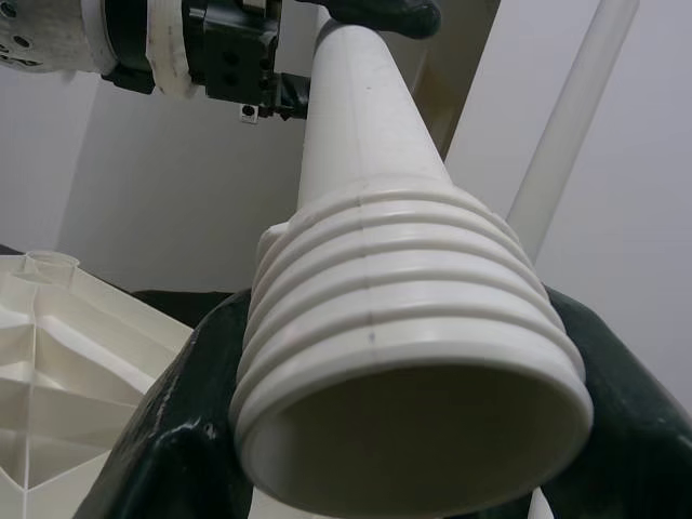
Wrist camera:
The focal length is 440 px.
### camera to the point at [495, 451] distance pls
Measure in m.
0.06 metres.

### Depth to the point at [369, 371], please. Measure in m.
0.05 metres.

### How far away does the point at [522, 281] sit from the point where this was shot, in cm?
6 centimetres.

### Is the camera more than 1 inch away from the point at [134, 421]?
Yes.

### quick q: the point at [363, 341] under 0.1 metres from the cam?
Yes.

